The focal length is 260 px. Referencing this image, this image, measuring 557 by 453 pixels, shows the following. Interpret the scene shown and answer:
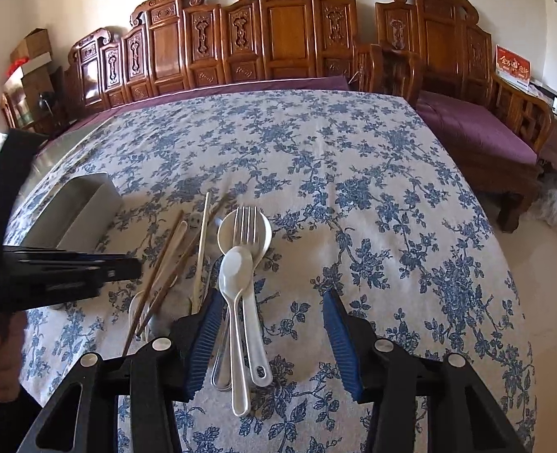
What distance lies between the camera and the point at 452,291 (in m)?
0.205

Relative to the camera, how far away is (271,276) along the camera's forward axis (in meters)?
0.240

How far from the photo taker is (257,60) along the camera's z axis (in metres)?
1.129

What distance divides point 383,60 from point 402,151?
441mm

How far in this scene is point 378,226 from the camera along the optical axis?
0.273 meters

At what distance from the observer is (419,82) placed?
0.606m

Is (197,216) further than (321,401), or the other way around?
(197,216)

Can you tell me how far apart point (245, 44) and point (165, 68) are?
1.681 feet

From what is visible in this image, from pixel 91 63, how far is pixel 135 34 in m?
0.462

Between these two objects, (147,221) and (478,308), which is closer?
(478,308)

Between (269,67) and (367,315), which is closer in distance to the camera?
(367,315)

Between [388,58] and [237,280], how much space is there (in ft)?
3.066

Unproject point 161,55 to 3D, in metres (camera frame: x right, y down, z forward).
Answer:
(-0.688, -1.030, 1.150)

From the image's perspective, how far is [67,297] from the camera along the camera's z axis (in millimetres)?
104

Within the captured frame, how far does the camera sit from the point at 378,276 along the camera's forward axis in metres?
0.230

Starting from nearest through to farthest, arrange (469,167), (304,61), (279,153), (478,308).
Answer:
(478,308), (279,153), (469,167), (304,61)

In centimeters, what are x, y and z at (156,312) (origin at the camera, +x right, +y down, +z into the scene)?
(-11.8, 8.3, 21.7)

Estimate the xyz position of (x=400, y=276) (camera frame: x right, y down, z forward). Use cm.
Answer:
(12.0, 4.8, 22.6)

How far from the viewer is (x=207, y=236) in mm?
283

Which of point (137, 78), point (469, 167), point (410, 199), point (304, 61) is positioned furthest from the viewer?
point (137, 78)

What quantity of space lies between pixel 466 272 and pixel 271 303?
0.211 metres

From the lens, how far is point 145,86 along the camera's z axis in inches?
49.97

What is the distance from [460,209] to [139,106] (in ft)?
5.052
